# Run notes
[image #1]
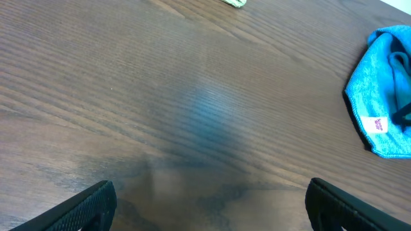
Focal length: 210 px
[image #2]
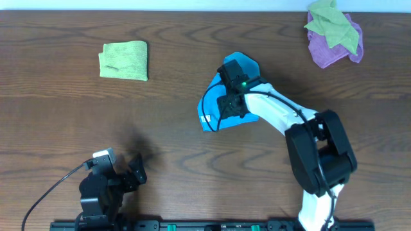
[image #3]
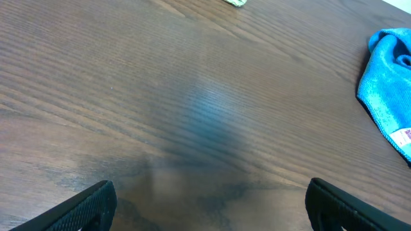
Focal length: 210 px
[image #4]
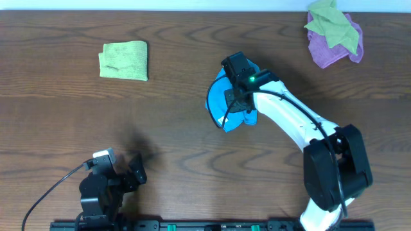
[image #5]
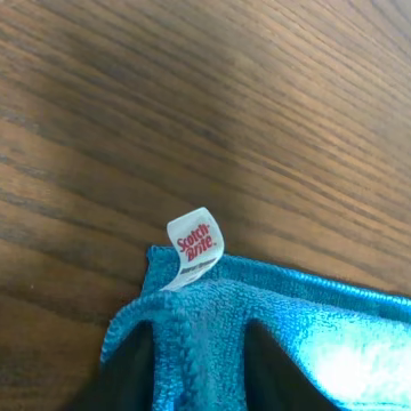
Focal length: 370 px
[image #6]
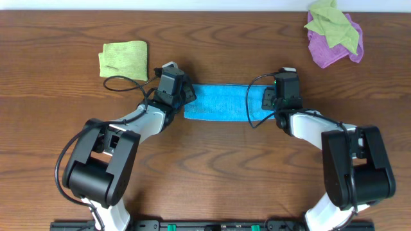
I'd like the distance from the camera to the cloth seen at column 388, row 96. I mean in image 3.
290 mm.
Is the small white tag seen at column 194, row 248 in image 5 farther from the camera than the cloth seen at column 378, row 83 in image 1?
No.
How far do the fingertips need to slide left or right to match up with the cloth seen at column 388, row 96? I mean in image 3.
256 mm right.
